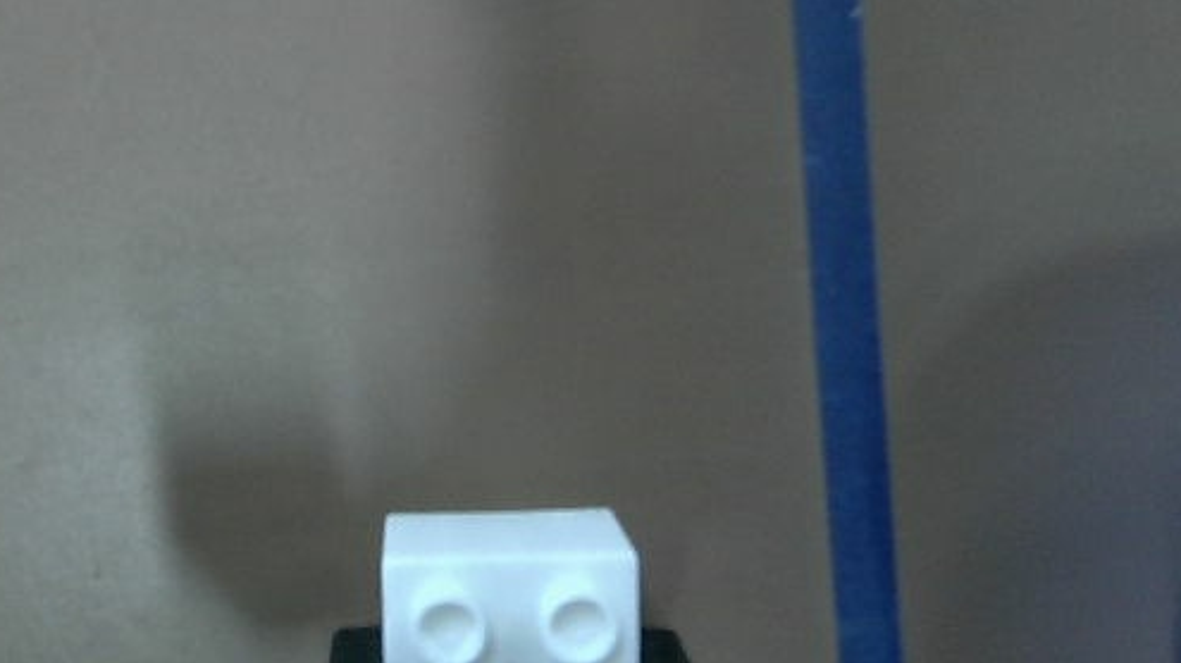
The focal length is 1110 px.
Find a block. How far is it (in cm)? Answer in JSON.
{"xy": [511, 616], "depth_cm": 14.0}
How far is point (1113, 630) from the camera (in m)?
0.173
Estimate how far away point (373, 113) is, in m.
0.163
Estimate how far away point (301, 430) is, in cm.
16.7
